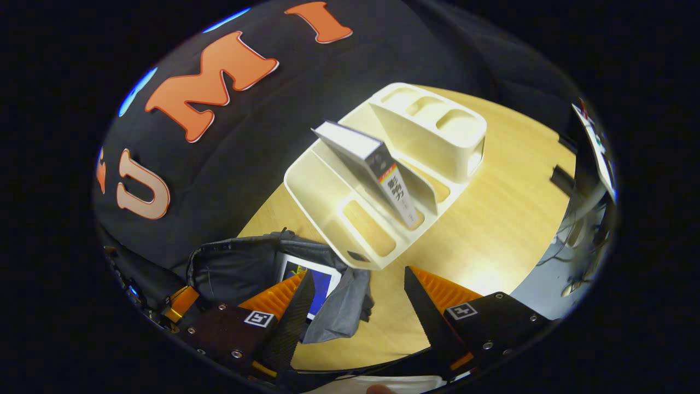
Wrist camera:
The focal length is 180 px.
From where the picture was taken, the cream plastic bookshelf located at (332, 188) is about 15.9in away.
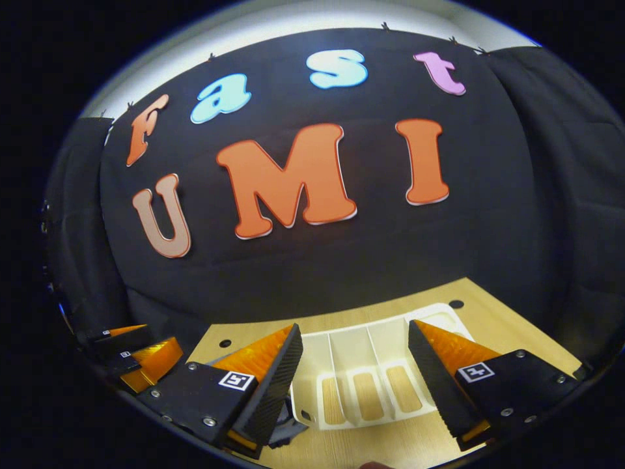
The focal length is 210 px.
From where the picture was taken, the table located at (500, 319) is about 14.6in away.
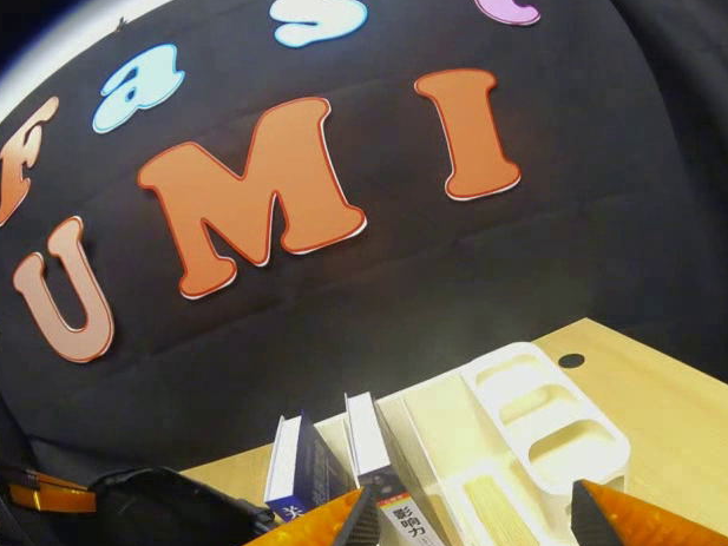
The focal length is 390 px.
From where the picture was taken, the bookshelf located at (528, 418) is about 14.2in away.
